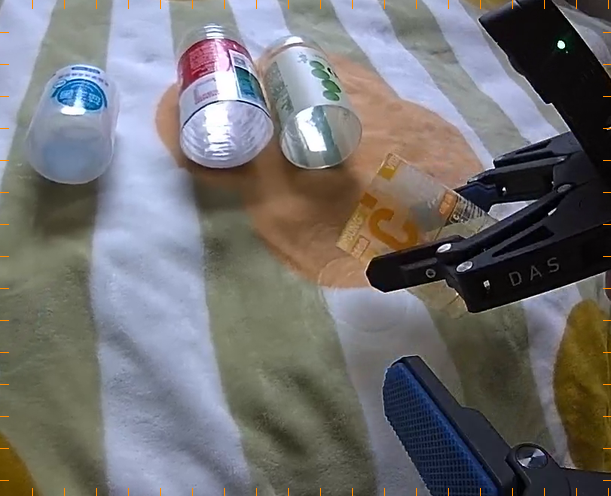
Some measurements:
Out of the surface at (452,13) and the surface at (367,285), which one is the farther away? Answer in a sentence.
The farther one is the surface at (452,13).
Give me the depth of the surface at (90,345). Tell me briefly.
21.7cm, roughly.
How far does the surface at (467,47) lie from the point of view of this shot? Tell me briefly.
Close to 54.8cm.
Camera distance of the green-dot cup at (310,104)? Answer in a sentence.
It's roughly 30.8cm from the lens.
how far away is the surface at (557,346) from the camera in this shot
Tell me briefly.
Maybe 29.0cm.
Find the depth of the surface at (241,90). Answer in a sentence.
It's 29.9cm away.
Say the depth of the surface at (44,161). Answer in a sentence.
It's roughly 26.6cm from the lens.
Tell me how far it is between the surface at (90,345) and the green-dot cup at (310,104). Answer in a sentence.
It comes to 20.9cm.
